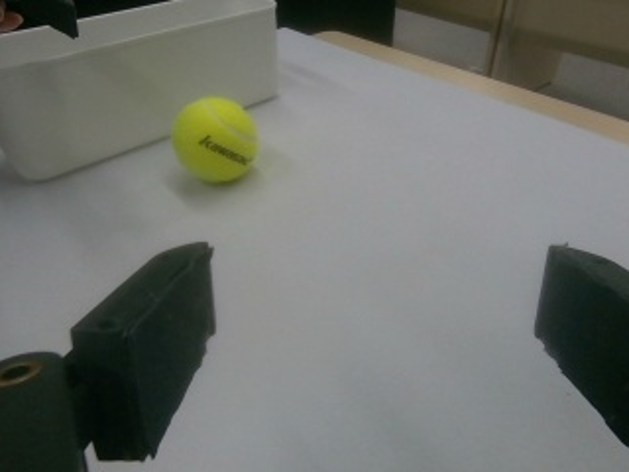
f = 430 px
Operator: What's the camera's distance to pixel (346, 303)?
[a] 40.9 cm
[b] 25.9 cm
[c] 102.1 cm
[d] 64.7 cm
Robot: [b] 25.9 cm
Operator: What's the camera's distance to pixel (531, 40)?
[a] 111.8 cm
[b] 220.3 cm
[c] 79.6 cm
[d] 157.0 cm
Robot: [d] 157.0 cm
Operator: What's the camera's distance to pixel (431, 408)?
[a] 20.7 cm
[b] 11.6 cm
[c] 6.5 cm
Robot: [a] 20.7 cm
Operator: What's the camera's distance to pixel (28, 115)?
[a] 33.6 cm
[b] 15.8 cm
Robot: [a] 33.6 cm
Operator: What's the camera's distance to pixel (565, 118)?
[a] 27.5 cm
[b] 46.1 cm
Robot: [b] 46.1 cm
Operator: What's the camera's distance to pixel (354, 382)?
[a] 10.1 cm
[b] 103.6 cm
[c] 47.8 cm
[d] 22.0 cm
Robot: [d] 22.0 cm
